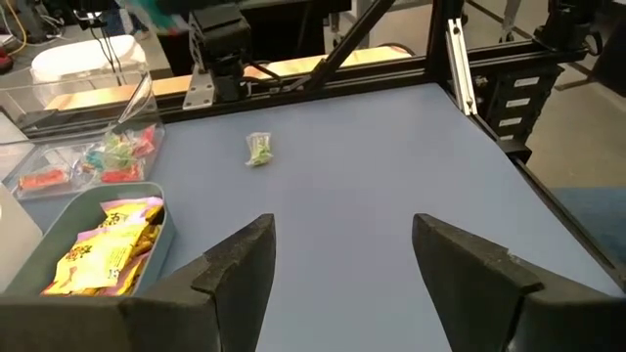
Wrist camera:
<question>Give the depth of the point at <53, 258> relative to the camera. Give it in inches. Use a full sentence.</question>
<answer>Along the camera's viewing axis, the point at <53, 258> is 12.1 inches out.</answer>
<question>distance camera the point at <510, 284>
Give it in inches. Use a full sentence.</question>
<answer>Measured from the camera, the point at <510, 284> is 2.4 inches away.</answer>
<question>which is deeper the point at <227, 151> or the point at <91, 52>
Use a full sentence.</question>
<answer>Between the point at <227, 151> and the point at <91, 52>, the more distant from the lens is the point at <91, 52>.</answer>
<question>Please determine whether the point at <443, 187> is closer to the camera than the point at <529, 280>. True or false?</question>
<answer>false</answer>
<question>How distant is the point at <53, 258> from the point at <529, 280>? Give it in inches. Use a full sentence.</question>
<answer>The straight-line distance between the point at <529, 280> and the point at <53, 258> is 15.4 inches.</answer>
